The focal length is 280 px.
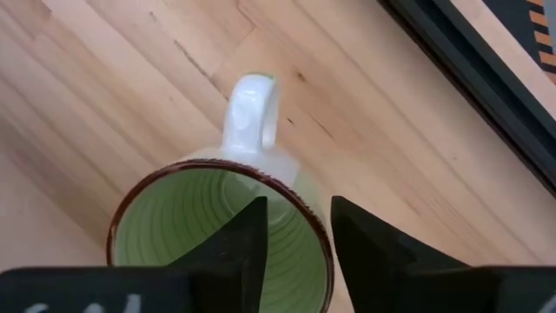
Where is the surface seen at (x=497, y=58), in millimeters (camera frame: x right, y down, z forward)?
(132, -60, 166)

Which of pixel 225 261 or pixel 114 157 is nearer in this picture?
pixel 225 261

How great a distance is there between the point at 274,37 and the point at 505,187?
19.5 centimetres

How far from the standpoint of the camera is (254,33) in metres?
0.201

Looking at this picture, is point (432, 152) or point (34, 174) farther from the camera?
point (34, 174)

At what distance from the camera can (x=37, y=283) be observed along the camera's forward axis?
34mm

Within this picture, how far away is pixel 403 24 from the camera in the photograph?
0.183 metres

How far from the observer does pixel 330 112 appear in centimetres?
20.4

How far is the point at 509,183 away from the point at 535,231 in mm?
41

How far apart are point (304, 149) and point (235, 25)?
0.102 m

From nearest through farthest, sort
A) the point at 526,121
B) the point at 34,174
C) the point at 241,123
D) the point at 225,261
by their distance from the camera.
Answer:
the point at 225,261 → the point at 241,123 → the point at 526,121 → the point at 34,174

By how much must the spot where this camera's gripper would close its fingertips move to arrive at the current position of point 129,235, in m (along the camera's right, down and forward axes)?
(-0.069, 0.012, 0.004)

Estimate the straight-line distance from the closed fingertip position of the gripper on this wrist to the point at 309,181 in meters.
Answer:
0.101

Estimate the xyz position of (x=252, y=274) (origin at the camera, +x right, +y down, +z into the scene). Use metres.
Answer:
(-0.006, 0.029, 0.071)

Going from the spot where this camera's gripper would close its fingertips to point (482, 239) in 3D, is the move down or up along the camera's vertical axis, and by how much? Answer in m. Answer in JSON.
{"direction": "down", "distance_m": 0.041}

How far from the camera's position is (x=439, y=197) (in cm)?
20.5

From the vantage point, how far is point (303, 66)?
0.660ft

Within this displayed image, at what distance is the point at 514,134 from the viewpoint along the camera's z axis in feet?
0.591

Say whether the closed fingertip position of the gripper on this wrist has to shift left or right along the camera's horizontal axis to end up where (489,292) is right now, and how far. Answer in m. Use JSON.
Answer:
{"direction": "right", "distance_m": 0.019}

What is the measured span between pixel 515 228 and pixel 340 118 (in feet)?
0.490

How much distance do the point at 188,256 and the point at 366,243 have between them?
4.5cm

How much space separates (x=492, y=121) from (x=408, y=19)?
8.8 cm

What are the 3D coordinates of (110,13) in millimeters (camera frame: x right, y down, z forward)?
(-123, -108, 207)

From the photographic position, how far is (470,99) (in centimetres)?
18.6

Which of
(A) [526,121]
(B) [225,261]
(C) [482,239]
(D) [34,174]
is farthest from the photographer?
(D) [34,174]

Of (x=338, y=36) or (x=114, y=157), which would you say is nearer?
(x=338, y=36)

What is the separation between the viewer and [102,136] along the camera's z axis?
8.81 inches
